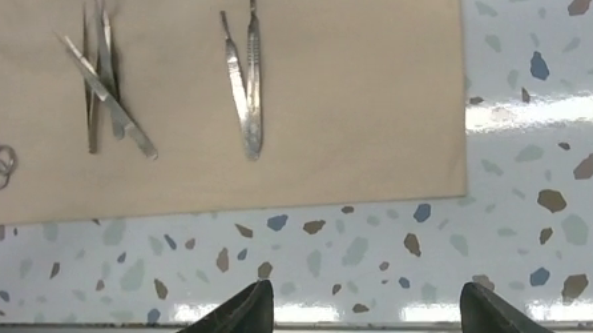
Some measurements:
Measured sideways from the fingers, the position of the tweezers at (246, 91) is 10.2 centimetres to the left.
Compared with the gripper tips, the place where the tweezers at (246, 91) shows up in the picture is higher.
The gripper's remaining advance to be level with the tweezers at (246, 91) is 28.6 centimetres.
